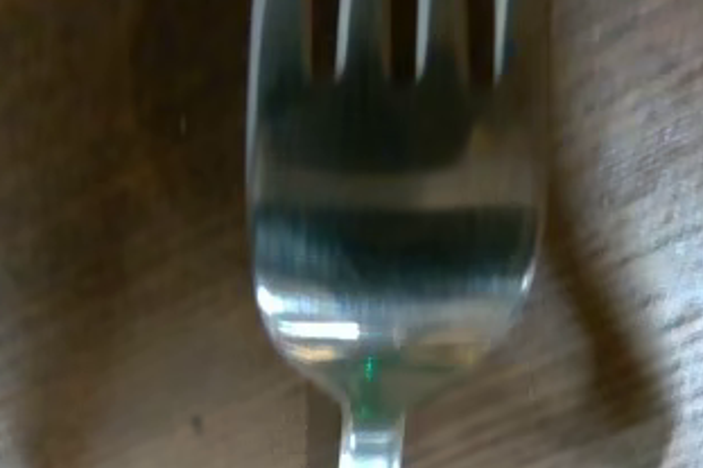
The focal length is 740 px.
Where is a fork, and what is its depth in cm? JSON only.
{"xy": [394, 163], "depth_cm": 7.2}
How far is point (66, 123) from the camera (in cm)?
7.5
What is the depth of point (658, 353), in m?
0.095
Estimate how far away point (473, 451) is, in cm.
10.1
